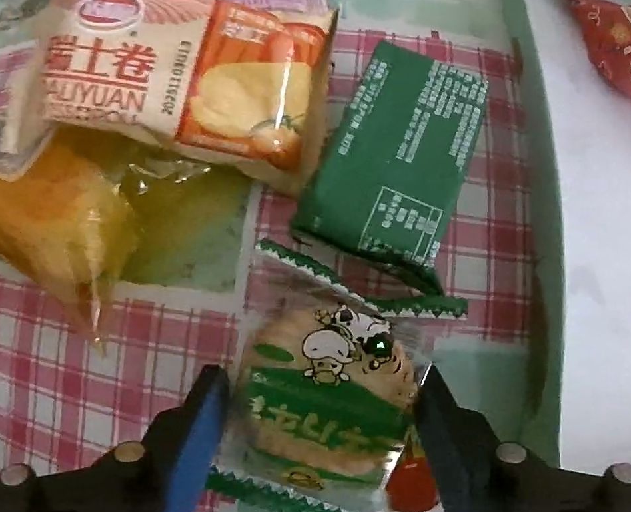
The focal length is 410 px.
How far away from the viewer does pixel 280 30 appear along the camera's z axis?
0.341 feet

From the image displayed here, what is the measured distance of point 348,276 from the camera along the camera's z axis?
132 mm

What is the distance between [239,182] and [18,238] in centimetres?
7.8

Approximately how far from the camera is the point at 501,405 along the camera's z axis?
0.398ft

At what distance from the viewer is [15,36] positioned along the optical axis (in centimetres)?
16.9

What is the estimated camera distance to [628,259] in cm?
12.9

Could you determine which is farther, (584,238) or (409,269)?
(584,238)

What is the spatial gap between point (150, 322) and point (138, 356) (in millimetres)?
13

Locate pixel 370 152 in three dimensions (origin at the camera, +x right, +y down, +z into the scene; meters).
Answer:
(0.016, -0.030, 0.116)

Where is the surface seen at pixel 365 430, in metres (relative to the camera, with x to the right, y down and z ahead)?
(0.013, 0.045, 0.099)

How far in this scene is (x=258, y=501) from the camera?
0.099 meters

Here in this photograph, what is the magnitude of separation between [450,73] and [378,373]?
0.095m

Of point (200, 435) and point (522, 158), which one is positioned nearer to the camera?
point (200, 435)

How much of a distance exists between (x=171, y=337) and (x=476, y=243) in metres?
0.109

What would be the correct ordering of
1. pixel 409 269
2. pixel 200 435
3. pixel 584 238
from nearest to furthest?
1. pixel 200 435
2. pixel 409 269
3. pixel 584 238

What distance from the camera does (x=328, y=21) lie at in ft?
0.376

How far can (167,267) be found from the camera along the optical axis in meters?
0.135

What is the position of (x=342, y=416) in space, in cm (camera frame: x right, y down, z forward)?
(0.7, 4.1, 10.0)

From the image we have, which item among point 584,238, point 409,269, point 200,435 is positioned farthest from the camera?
point 584,238

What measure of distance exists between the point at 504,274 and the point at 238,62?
10.9cm

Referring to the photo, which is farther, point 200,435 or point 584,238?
point 584,238

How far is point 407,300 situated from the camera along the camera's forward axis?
0.110 metres
